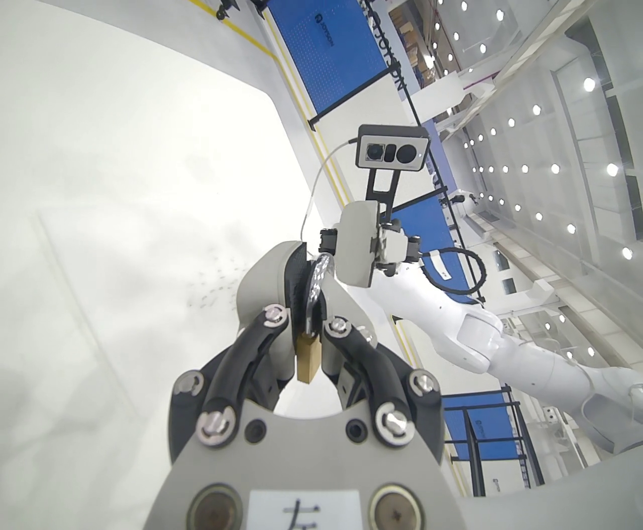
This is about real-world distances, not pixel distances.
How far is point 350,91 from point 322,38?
62.7cm

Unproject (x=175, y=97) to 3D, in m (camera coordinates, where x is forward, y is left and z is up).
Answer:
(0.345, 0.206, 0.251)

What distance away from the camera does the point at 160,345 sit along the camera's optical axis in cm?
24.0

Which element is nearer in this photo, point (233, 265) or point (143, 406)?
point (143, 406)

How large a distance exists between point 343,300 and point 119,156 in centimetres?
30.2

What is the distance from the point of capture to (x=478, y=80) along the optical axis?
13.617 feet

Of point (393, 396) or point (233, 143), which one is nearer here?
point (393, 396)

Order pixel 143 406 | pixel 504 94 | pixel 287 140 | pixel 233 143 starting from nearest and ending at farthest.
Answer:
1. pixel 143 406
2. pixel 233 143
3. pixel 287 140
4. pixel 504 94

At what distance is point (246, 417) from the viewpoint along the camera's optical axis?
2.47 inches

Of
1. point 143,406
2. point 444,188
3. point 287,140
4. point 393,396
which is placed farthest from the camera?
point 444,188

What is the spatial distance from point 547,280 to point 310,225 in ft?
21.271

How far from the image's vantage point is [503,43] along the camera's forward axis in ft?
12.189

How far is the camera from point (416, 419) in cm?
6.5

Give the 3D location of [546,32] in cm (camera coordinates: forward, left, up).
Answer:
(286.2, -329.2, 328.4)

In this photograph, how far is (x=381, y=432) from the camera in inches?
2.29

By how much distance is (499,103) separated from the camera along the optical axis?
481.3cm

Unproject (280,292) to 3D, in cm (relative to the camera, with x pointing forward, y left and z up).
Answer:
(10.5, 1.4, -1.2)

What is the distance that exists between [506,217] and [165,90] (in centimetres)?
779.9

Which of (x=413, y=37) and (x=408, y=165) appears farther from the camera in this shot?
(x=413, y=37)

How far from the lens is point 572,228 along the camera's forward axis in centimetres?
428.9

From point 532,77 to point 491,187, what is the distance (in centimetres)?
258.6

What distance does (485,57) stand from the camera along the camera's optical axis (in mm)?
4223

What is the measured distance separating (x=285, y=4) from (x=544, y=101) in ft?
14.898
